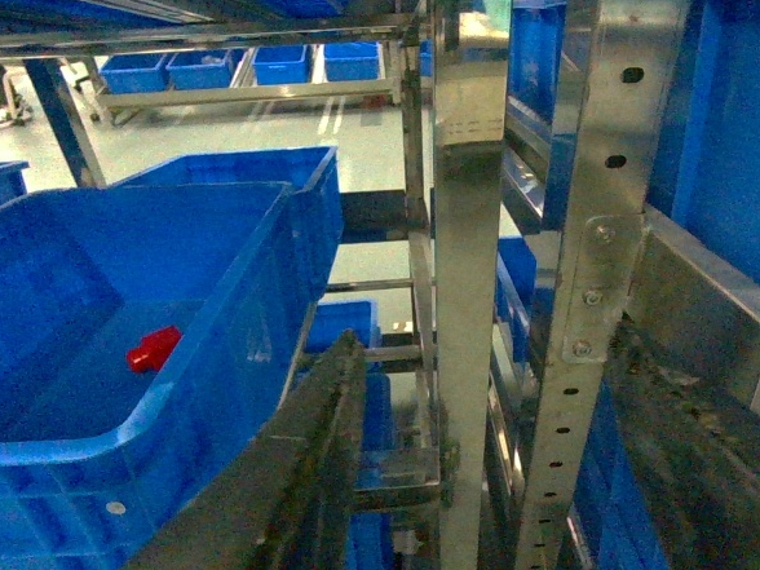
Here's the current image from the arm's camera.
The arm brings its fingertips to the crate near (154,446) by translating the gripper 0.154 meters left, 0.152 meters down and 0.117 meters forward.
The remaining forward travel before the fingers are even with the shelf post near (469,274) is 0.198 meters.
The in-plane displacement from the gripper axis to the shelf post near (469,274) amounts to 0.019 meters right and 0.090 meters down.
